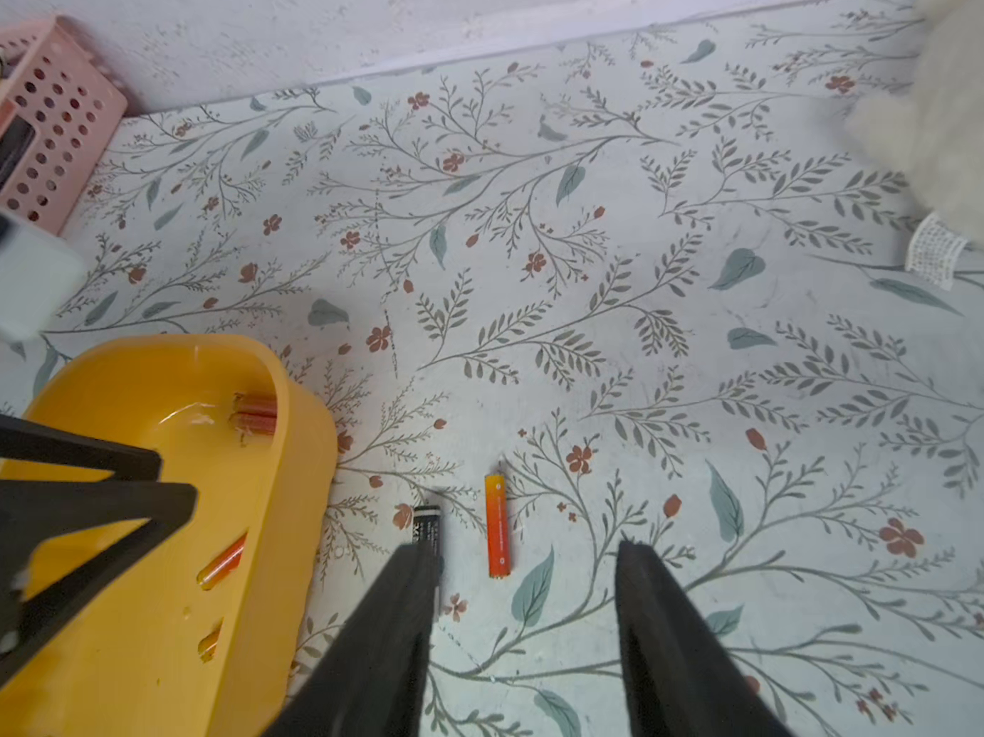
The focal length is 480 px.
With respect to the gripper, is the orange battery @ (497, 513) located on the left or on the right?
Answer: left
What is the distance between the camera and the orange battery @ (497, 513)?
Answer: approximately 23.4 centimeters
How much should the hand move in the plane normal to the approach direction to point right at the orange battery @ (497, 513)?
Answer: 1.4 centimeters to the left; 10.3 centimeters down
